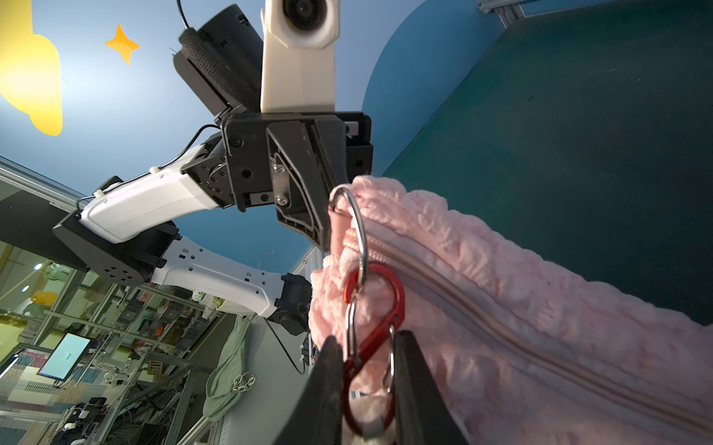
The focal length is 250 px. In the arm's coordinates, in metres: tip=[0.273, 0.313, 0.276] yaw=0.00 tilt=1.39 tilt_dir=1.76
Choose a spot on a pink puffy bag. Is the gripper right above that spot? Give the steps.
Pink puffy bag: pixel (558, 360)
Spot straight below the gripper: below the picture
Offset right in the picture ~ 0.050 m
Offset up in the picture ~ 0.005 m
Picture right, in the arm's axes = (cos(yaw), sin(yaw)) = (cos(0.00), sin(0.00)) = (1.000, 0.000)
Picture up, in the arm's axes = (-sin(yaw), cos(yaw)) = (0.000, 1.000)
Move = offset right * picture right + offset up * picture up = 0.050 * (1.000, 0.000) + 0.005 * (0.000, 1.000) = (0.050, 0.005) m
Goal = tip + move = (0.273, 0.313) + (0.050, 0.005) = (0.323, 0.318) m
Distance to move = sqrt(0.050**2 + 0.005**2) = 0.050 m
Lined up (within 0.02 m)? 0.050 >= 0.02, so no
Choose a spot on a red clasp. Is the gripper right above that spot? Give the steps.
Red clasp: pixel (370, 430)
Spot straight below the gripper: below the picture
Offset right in the picture ~ 0.017 m
Offset up in the picture ~ -0.024 m, ignoring height (the point only appears above the landing spot because of the viewpoint)
Picture right, in the arm's axes = (cos(yaw), sin(yaw)) = (cos(0.00), sin(0.00)) = (1.000, 0.000)
Picture up, in the arm's axes = (-sin(yaw), cos(yaw)) = (0.000, 1.000)
Move = offset right * picture right + offset up * picture up = 0.017 * (1.000, 0.000) + (-0.024) * (0.000, 1.000) = (0.017, -0.024) m
Goal = tip + move = (0.273, 0.313) + (0.017, -0.024) = (0.290, 0.289) m
Distance to move = sqrt(0.017**2 + (-0.024)**2) = 0.029 m
Lined up (within 0.02 m)? 0.029 >= 0.02, so no
